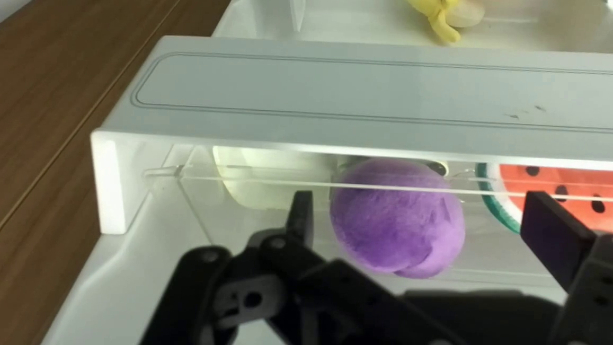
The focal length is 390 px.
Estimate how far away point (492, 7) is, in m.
0.544
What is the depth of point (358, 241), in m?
0.213
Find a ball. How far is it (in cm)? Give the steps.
Pixel: (397, 223)
Opposite edges: (330, 212), (464, 223)
Span in the image = sqrt((464 - 330)^2 + (223 - 212)^2) = 134 px
Actual span: about 7.5 cm
Depth = focal length * actual span / span in the image = 390 * 7.5 / 134 = 21.8 cm
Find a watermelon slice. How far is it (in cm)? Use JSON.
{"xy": [609, 181], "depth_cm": 23.5}
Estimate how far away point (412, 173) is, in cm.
21.2
